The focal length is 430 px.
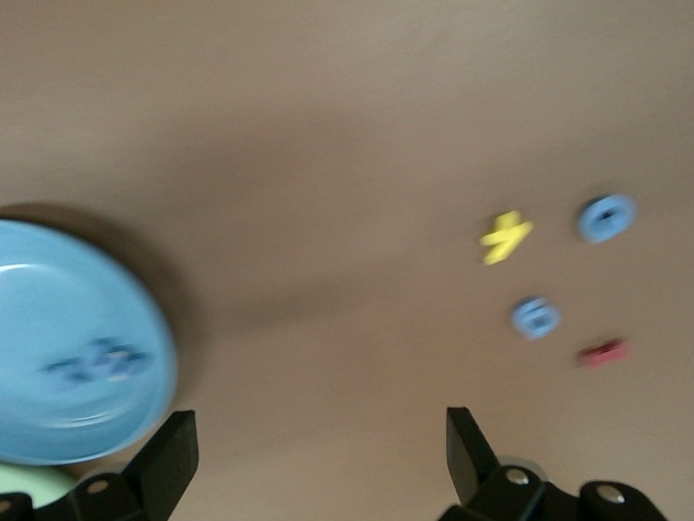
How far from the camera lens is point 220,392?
34.5cm

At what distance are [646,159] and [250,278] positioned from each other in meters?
0.289

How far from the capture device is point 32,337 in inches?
12.27

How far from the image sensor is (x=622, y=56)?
263 millimetres

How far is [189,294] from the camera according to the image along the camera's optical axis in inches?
12.23

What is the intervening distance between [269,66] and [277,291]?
151mm

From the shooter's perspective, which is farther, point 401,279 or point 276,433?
point 276,433

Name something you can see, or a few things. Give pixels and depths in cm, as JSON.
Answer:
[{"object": "yellow letter", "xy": [505, 235], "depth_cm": 29.7}, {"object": "red letter", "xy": [602, 351], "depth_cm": 34.3}, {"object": "blue plate", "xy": [42, 271], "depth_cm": 29.3}]

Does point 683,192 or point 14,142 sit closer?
point 14,142

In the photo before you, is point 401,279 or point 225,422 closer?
point 401,279

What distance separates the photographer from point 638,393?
1.209ft

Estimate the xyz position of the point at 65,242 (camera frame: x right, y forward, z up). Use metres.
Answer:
(-0.180, 0.270, 0.011)

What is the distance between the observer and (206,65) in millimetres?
254

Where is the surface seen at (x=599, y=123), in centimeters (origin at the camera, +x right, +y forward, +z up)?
(16.8, 27.8, 9.1)

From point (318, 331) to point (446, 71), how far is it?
0.203 meters

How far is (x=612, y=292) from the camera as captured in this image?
12.91 inches

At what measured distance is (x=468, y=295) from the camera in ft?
1.059

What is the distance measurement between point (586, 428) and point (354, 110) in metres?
0.346
